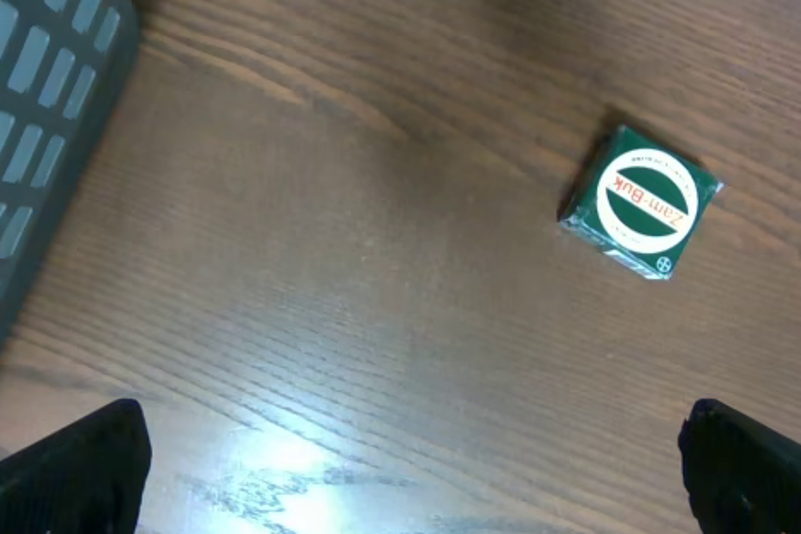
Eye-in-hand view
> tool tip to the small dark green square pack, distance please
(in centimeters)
My estimate: 24.1 centimetres.
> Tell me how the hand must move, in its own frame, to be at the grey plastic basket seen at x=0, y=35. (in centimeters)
It needs 14.8 centimetres left, 5.0 centimetres up and 14.0 centimetres forward.
